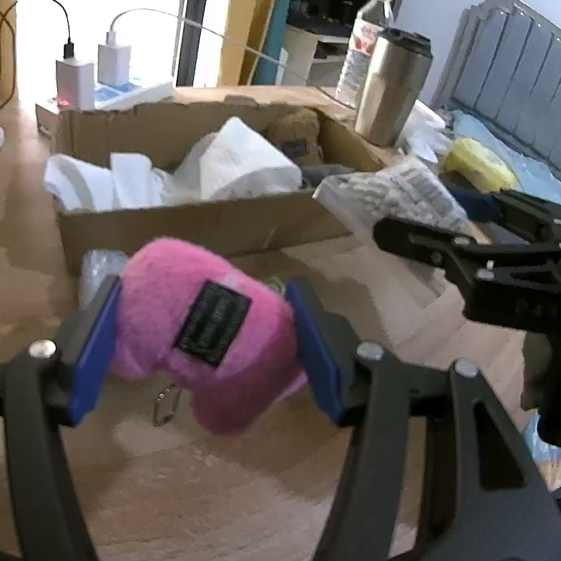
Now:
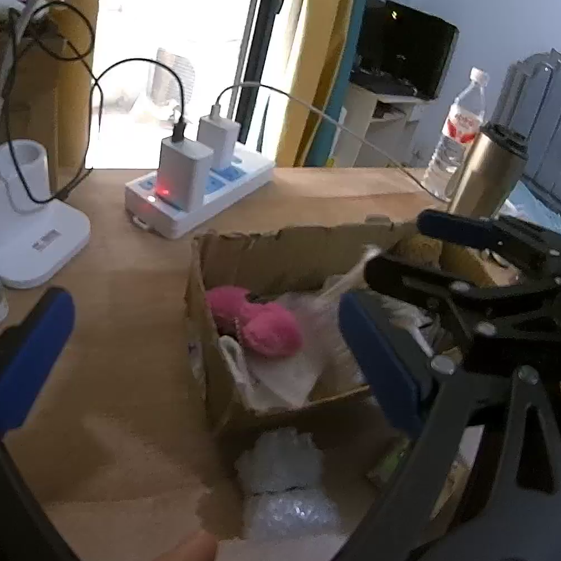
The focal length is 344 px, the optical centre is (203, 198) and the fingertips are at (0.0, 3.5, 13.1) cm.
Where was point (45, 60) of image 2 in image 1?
out of view
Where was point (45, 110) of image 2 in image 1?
out of view
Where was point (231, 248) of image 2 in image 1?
[95, 123]
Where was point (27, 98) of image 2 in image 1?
out of view
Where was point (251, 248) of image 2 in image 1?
[112, 123]
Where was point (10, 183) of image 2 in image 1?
out of view
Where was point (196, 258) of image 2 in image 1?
[66, 133]
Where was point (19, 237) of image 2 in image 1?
out of view
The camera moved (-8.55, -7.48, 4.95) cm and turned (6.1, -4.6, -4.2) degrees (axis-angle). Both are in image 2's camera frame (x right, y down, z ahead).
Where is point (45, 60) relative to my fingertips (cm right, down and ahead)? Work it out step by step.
In image 1: out of view, so can't triangulate
Estimated depth ≈ 25.7 cm
Right of the camera ≈ -13.7 cm
Down from the camera ≈ -11.9 cm
From the fingertips = (right, down, depth) - fingertips = (-13.7, -11.9, 25.7) - (0.0, 3.5, 13.1) = (-13.7, -15.4, 12.6) cm
Would the fingertips close on that exact spot? no
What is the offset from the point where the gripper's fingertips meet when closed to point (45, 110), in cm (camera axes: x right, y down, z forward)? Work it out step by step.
In image 1: out of view, so can't triangulate
Estimated depth ≈ 29.5 cm
Right of the camera ≈ -15.0 cm
Down from the camera ≈ -8.4 cm
From the fingertips = (right, down, depth) - fingertips = (-15.0, -8.4, 29.5) - (0.0, 3.5, 13.1) = (-15.0, -11.9, 16.4) cm
Would the fingertips close on that exact spot? no
